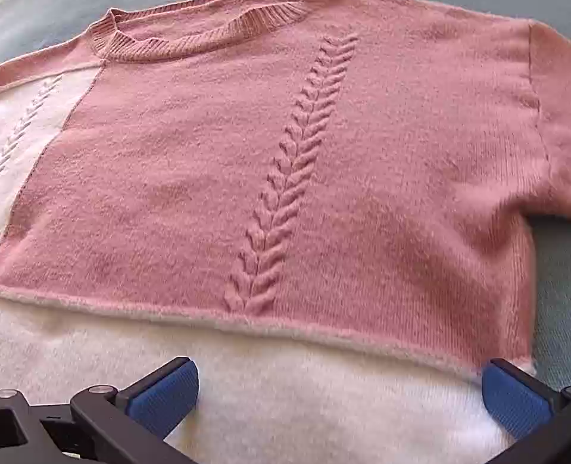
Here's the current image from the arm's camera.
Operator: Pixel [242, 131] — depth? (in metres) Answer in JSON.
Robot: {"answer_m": 0.226}
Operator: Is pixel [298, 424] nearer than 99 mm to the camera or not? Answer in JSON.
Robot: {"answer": false}
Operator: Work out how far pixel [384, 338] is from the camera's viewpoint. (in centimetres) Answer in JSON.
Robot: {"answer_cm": 14.7}
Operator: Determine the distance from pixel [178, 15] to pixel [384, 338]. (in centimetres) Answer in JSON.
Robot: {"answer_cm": 31.7}
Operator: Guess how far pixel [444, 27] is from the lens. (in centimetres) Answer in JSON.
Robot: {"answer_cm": 25.2}
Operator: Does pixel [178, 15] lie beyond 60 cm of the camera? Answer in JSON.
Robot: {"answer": false}
